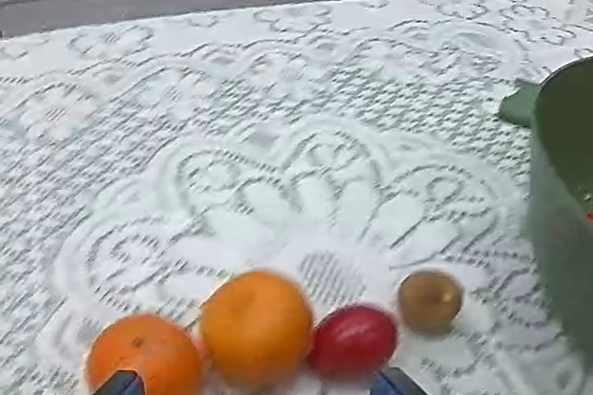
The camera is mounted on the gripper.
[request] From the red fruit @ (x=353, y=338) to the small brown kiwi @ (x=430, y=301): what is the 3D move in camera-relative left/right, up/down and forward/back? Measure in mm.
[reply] right: 36 millimeters, up: 11 millimeters, forward: 22 millimeters
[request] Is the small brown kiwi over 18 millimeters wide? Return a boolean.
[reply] true
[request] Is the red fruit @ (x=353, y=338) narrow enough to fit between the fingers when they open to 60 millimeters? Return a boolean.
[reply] true
